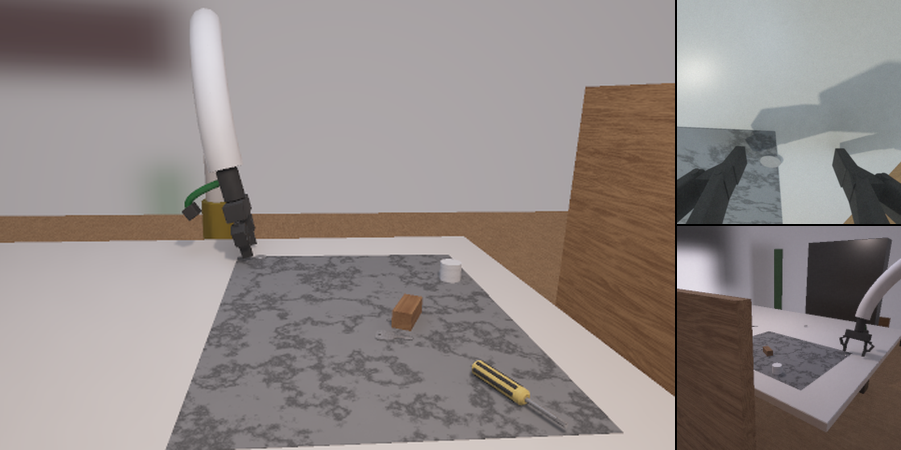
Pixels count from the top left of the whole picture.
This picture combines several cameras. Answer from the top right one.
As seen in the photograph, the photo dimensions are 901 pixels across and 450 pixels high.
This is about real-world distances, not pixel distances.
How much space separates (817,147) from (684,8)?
0.410ft

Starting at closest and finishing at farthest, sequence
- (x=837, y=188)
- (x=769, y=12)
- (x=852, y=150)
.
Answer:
1. (x=769, y=12)
2. (x=852, y=150)
3. (x=837, y=188)

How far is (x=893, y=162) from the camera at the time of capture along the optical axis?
0.122 metres

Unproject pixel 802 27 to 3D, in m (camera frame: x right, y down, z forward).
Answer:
(0.007, -0.042, 0.060)

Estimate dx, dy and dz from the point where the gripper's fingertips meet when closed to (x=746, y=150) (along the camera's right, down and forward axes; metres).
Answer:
(-0.043, -0.001, 0.012)

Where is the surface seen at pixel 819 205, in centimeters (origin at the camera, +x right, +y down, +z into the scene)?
(5.1, 15.5, 20.2)

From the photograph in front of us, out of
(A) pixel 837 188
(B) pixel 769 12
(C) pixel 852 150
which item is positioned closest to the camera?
(B) pixel 769 12

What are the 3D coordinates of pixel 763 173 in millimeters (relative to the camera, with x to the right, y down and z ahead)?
(-31, 73, 146)

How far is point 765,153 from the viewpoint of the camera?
123 millimetres

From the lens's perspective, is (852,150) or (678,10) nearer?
(678,10)

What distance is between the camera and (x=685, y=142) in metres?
0.119

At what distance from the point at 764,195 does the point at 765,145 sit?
12.1 cm

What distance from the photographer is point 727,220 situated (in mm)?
288

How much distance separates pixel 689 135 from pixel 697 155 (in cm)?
3.3

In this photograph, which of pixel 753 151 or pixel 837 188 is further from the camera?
pixel 837 188

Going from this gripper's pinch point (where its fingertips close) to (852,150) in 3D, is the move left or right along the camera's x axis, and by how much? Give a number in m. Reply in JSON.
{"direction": "right", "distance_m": 0.059}

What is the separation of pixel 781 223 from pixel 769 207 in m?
0.101

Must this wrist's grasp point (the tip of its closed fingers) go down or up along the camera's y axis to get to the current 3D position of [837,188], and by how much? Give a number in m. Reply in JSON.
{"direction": "down", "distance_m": 0.061}

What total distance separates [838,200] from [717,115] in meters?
0.204

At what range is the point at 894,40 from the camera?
61 mm

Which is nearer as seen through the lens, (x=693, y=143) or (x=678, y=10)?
(x=678, y=10)

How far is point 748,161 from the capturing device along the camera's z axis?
132 mm

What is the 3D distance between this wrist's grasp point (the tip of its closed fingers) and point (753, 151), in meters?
0.038

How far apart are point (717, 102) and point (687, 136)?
0.185 ft

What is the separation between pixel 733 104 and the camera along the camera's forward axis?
0.296 ft

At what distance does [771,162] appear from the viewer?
0.421ft

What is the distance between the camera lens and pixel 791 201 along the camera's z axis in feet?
0.647
